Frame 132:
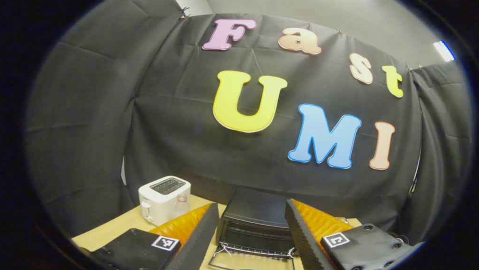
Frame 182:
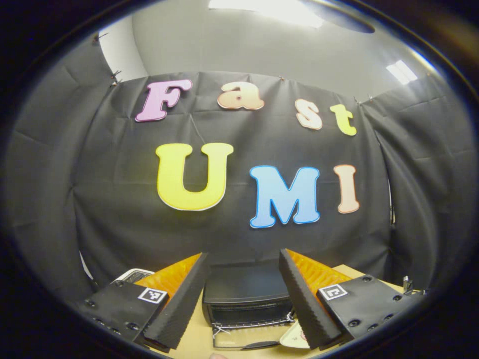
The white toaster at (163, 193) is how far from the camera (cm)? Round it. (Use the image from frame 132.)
48 cm
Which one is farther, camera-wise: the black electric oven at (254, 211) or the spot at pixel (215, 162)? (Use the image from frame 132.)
the spot at pixel (215, 162)
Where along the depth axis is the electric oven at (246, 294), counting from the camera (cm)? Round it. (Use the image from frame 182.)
34 cm
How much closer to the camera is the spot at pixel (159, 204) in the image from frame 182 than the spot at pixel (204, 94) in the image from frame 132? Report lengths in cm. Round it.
12 cm
